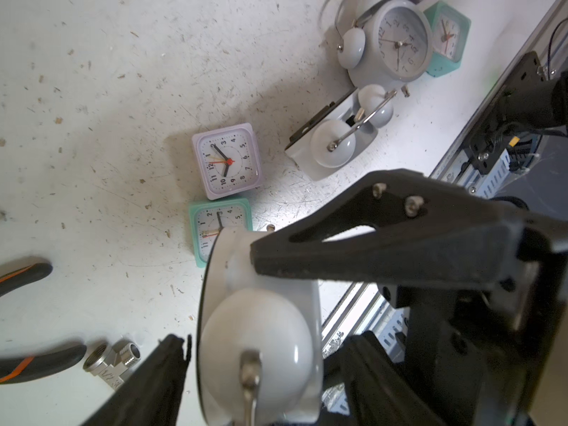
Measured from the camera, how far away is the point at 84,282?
0.21 meters

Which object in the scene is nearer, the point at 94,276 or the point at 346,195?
the point at 346,195

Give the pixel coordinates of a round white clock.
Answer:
[256, 332]

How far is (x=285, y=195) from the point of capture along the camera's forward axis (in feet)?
0.93

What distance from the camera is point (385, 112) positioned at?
8.00 inches

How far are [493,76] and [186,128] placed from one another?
470mm

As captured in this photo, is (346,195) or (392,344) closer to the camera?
(346,195)

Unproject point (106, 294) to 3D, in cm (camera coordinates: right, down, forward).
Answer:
(-17.5, 7.5, 21.9)

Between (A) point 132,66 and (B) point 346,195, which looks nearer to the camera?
(B) point 346,195

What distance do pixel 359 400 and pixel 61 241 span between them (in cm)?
25.9

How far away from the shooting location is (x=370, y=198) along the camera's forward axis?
0.352 ft

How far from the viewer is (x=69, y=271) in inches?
8.05

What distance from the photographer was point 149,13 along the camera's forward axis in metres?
0.21

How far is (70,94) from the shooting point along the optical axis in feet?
0.62

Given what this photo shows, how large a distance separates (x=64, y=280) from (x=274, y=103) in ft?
0.87

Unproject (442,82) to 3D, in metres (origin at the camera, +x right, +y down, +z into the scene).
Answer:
(0.223, -0.174, 0.358)

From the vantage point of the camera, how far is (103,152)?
20.5cm

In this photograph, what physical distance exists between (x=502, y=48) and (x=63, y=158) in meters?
0.60
